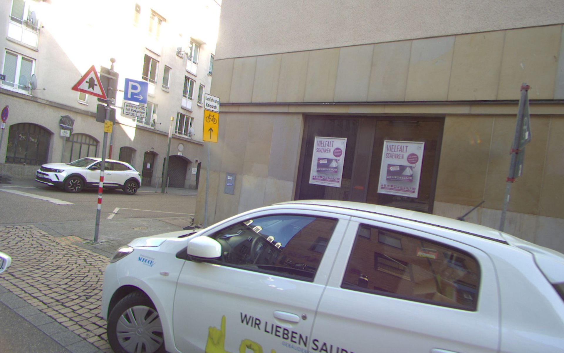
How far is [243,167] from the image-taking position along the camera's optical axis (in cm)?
614

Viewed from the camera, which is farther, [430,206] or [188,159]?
[188,159]

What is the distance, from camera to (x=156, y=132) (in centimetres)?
1910

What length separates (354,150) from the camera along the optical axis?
5143 mm

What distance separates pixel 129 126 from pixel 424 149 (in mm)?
17332

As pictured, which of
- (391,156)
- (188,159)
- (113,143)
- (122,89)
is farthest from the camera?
(188,159)

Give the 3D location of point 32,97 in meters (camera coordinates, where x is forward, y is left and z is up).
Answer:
(12.99, 11.23, 3.73)

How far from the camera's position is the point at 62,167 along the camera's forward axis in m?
12.0

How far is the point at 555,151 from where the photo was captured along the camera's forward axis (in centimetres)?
377

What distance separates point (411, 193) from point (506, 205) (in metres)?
1.28

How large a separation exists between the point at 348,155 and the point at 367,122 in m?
0.64

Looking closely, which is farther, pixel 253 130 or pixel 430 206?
pixel 253 130

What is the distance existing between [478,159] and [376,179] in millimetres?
1481

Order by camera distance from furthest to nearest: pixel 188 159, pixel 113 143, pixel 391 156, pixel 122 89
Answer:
1. pixel 188 159
2. pixel 113 143
3. pixel 122 89
4. pixel 391 156

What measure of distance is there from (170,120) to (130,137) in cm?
329

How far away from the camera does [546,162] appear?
381 centimetres

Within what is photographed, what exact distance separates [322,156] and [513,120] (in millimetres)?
2866

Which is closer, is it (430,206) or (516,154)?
(516,154)

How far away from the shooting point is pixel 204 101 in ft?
19.2

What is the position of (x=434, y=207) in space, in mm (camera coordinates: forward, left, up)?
(4488, -2348, -342)

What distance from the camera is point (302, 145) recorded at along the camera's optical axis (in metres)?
5.64

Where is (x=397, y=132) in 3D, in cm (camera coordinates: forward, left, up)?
(483, -191, 83)

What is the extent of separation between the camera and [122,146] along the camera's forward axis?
17186 millimetres
